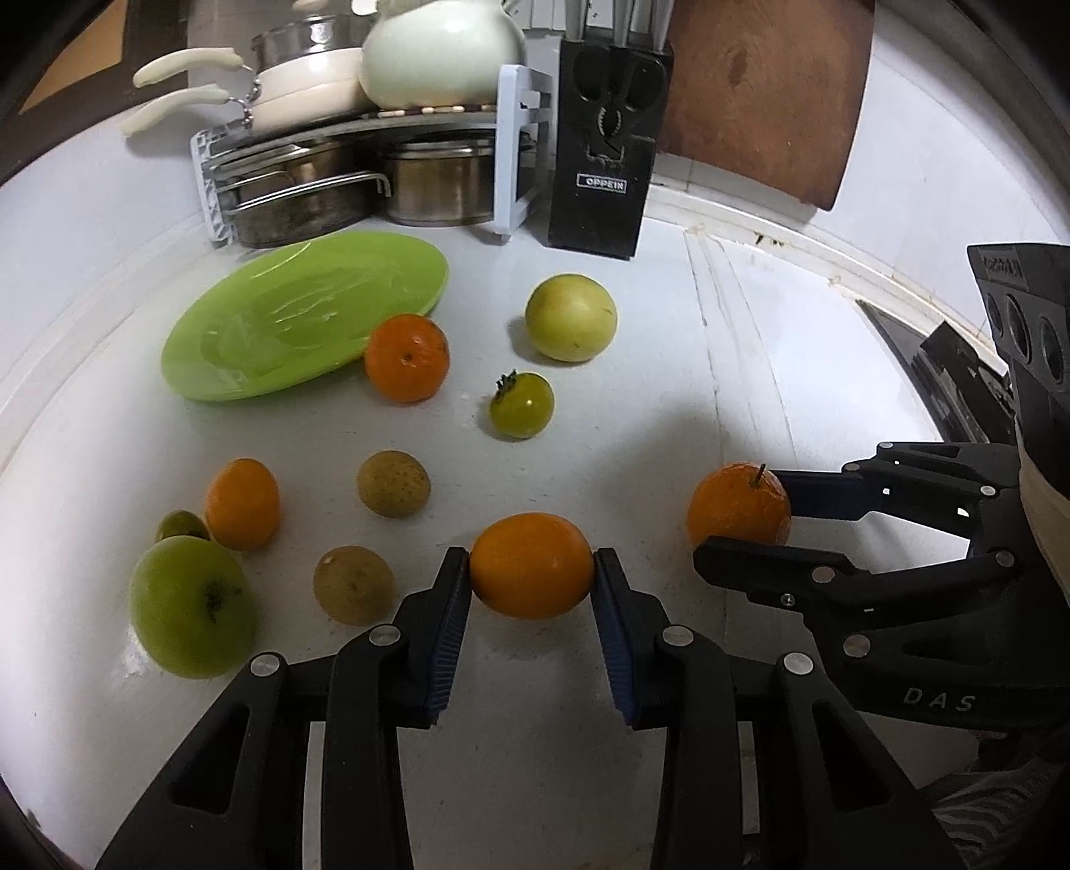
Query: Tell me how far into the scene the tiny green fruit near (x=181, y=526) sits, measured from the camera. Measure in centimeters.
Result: about 11.9 centimeters
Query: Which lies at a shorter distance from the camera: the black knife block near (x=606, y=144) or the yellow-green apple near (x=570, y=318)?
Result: the yellow-green apple
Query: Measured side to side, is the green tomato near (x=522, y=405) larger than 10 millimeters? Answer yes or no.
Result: yes
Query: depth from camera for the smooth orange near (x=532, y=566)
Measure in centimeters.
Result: about 10.6 centimeters
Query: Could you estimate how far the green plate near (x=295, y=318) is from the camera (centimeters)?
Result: about 24.4 centimeters
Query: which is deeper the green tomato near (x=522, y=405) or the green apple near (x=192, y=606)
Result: the green tomato
